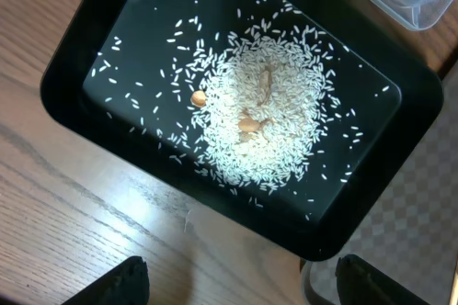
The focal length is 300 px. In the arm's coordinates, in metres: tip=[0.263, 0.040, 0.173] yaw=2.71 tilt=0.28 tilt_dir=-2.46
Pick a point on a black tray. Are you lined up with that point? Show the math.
Black tray: pixel (372, 65)
Going straight down, the gripper lands at: (214, 162)
Error right in the image ≈ 0.142 m
Error up in the image ≈ 0.088 m
Image right, in the arm's axes = (cos(yaw), sin(yaw)) = (cos(2.71), sin(2.71)) = (-0.908, 0.418)
Image up, in the arm's axes = (-sin(yaw), cos(yaw)) = (-0.418, -0.908)
Move = error right × image right + error up × image up = 0.142 × (-0.908, 0.418) + 0.088 × (-0.418, -0.908) = (-0.166, -0.021) m
Target = tip + move = (0.263, 0.040) + (-0.166, -0.021) = (0.097, 0.019) m
Length of the move = √((-0.166)² + (-0.021)²) = 0.167 m
Lined up (within 0.02 m)? 0.167 ≥ 0.02, so no
